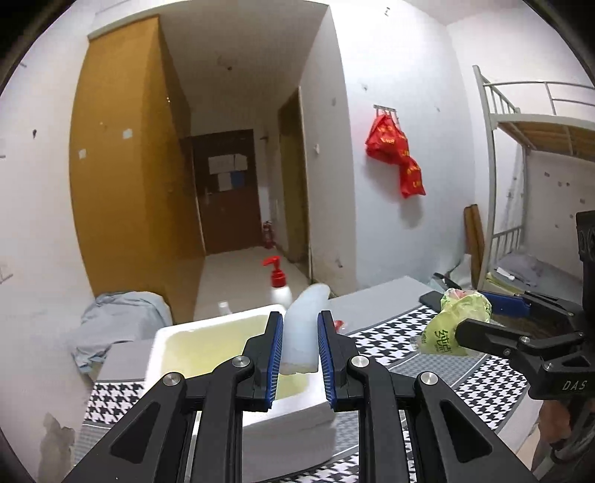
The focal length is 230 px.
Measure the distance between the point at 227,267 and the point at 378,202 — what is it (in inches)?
91.03

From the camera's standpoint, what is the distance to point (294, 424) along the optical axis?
0.150 metres

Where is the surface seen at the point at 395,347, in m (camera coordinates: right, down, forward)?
(0.194, 0.180, 0.411)

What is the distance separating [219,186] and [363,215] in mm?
2817

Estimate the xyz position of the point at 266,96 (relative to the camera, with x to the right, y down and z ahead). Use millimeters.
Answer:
(-493, -2479, 2826)

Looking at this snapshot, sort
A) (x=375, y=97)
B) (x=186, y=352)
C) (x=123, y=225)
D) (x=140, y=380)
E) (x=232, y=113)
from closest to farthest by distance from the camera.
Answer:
(x=186, y=352), (x=140, y=380), (x=123, y=225), (x=375, y=97), (x=232, y=113)

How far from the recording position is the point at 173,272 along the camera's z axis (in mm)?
1545

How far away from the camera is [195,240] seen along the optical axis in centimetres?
280.4

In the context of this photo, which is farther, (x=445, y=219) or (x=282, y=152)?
(x=282, y=152)

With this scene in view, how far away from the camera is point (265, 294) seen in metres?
2.282

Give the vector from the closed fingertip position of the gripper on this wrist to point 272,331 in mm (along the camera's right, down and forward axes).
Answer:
(-12, -1, -29)

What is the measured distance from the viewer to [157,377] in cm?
17.6

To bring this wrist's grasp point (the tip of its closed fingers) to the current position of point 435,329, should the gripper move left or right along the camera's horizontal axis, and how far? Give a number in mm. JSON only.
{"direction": "right", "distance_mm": 89}

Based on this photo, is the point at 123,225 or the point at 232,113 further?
the point at 232,113

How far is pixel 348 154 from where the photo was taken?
1340 millimetres

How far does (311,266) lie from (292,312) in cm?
225.0

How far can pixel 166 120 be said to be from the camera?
149.6 cm

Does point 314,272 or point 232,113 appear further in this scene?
point 232,113

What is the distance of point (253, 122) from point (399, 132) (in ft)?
9.504

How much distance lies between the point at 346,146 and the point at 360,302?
3.744 feet

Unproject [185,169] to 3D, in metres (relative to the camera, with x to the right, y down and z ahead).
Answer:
(-1.461, -1.145, 2.512)

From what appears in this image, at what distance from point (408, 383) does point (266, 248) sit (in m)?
3.805

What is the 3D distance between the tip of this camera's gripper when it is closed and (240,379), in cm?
6.2

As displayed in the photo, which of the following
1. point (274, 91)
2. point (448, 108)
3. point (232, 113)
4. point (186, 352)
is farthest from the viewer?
point (232, 113)

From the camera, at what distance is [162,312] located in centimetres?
117.5

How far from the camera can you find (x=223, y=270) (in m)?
3.011

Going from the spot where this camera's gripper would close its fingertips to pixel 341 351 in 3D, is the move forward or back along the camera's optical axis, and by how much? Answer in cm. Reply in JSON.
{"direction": "back", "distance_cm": 4.3}
